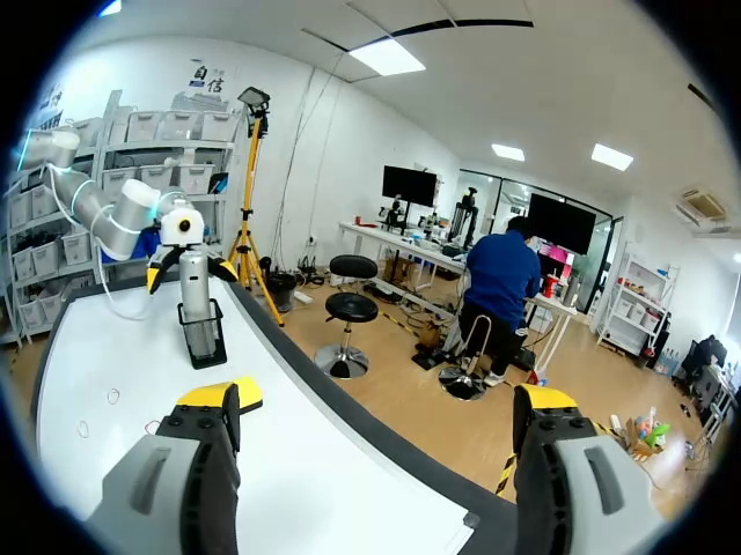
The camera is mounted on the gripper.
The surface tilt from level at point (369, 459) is 0 degrees.
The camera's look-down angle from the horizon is 20 degrees.
